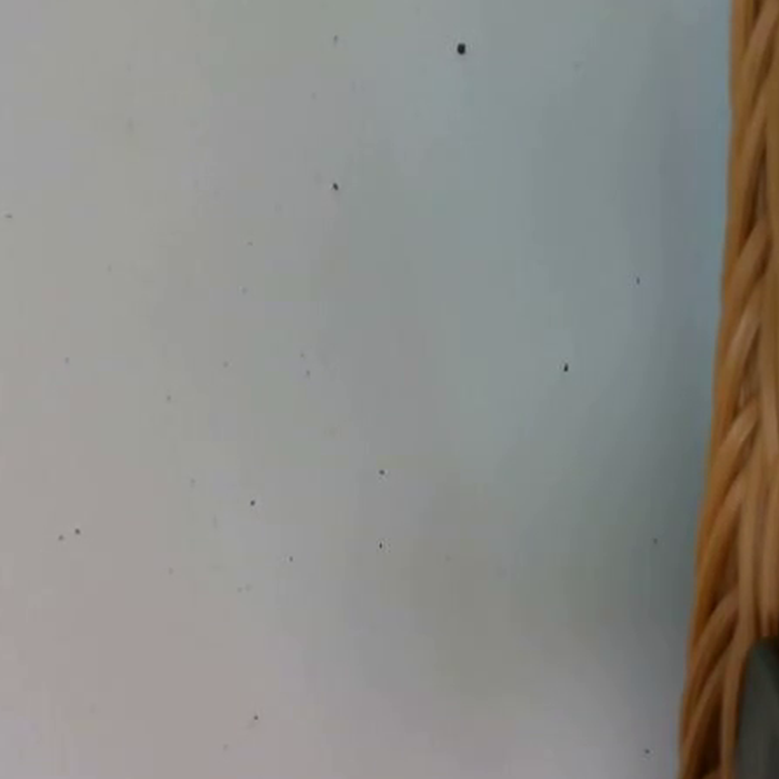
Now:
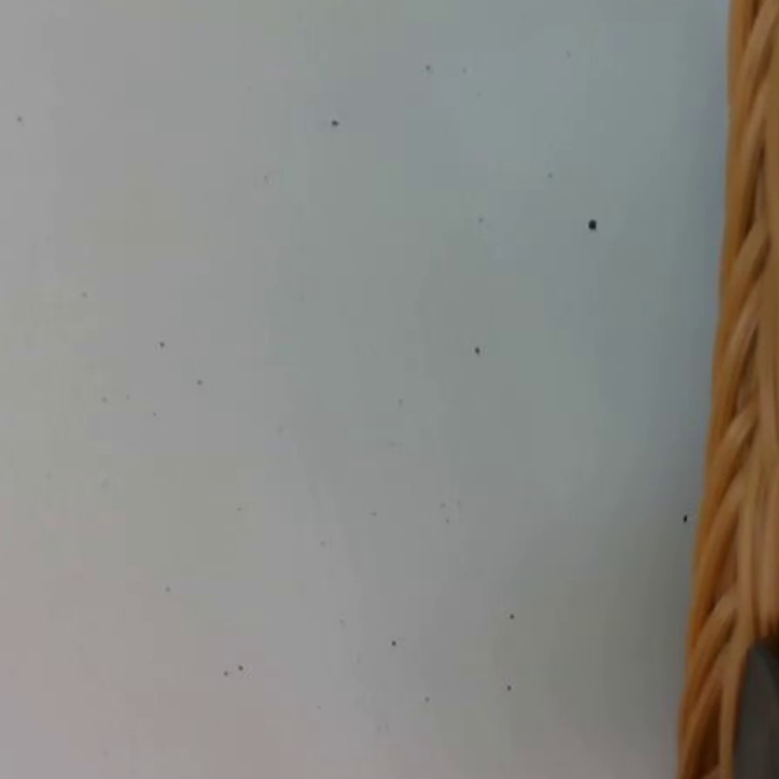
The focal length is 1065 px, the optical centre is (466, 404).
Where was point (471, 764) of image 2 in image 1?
[342, 622]
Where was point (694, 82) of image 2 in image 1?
out of view
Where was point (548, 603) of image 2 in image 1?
[420, 456]
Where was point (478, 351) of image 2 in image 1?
[336, 187]
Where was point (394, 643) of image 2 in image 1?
[254, 502]
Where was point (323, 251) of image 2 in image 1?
[150, 70]
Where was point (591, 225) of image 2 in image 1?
[459, 49]
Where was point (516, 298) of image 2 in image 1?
[377, 129]
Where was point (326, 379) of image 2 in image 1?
[162, 216]
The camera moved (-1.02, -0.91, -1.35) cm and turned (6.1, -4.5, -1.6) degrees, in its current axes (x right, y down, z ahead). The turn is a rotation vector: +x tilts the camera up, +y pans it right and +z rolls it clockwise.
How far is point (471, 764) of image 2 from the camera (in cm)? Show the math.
Match in image 1: (342, 622)
Lens distortion: small
Without the rotation = (342, 622) rotated by (-6.1, 4.5, 1.6) degrees = (416, 739)
Shift in x = 416 − 471 = -55 px
Pixels from centre = 416 − 466 = -50 px
Depth = (focal length × move right − pixels from centre × move ahead) / shift = (1065 × (-1.02) − (-50) × (-1.35)) / (-55) = (-1086.3 − 67.5) / (-55) = -1153.8 / (-55) = 21.0 cm
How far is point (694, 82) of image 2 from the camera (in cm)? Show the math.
Match in image 1: out of view, so can't triangulate
Estimated depth ≈ 25.9 cm
